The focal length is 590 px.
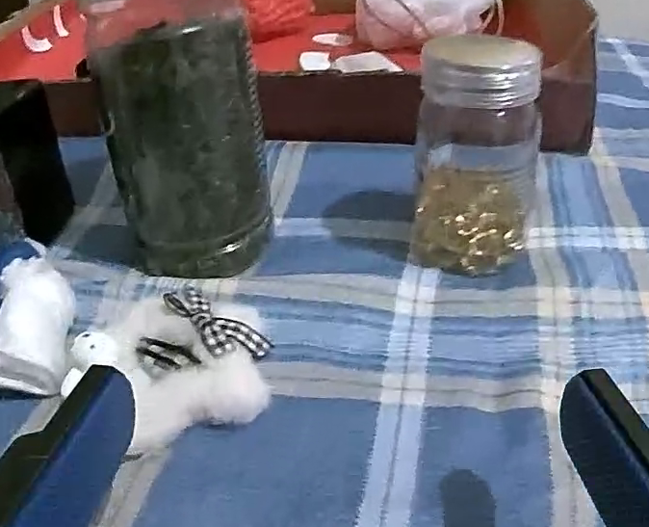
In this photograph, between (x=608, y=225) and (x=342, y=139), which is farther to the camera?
(x=342, y=139)

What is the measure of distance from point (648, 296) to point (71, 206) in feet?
0.81

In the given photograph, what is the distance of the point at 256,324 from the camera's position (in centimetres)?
19.2

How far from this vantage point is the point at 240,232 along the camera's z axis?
8.43 inches

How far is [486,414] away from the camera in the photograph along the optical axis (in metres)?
0.16

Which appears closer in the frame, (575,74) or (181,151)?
(181,151)

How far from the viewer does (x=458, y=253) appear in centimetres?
21.0

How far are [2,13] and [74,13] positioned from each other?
1.25 m

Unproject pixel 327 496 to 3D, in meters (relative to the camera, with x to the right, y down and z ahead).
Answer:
(0.001, 0.059, 0.143)

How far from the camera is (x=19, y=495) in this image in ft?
0.23

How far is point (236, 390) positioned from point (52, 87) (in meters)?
0.23

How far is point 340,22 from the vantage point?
0.48 m

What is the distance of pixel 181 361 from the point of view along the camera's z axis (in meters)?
0.17

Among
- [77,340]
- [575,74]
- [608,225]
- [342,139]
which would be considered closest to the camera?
[77,340]

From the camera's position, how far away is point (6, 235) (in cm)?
23.0

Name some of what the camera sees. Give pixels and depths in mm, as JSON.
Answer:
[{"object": "fluffy white toy", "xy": [195, 369], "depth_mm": 168}]

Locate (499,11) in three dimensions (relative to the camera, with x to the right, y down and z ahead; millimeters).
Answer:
(133, -191, 410)

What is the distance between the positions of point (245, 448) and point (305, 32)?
1.261 ft
